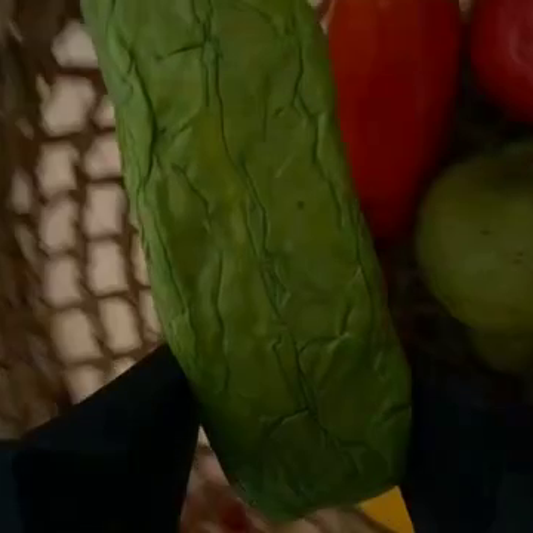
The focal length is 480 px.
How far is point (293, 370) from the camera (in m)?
0.081
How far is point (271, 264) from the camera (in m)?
0.079
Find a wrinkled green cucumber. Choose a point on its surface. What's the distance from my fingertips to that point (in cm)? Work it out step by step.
Where the fingertips would meet: at (293, 355), depth ≈ 11.0 cm
Wrinkled green cucumber: at (253, 239), depth ≈ 7.9 cm
Forward = object depth - fingertip depth = 7.9 - 11.0 = -3.1 cm
Right of the fingertips ≈ -0.9 cm
Down from the fingertips ≈ -2.4 cm
Distance = √(forward² + right² + down²) = √((-3.1)² + (-0.9)² + (-2.4)²) = 4.0 cm
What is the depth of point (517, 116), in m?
0.160
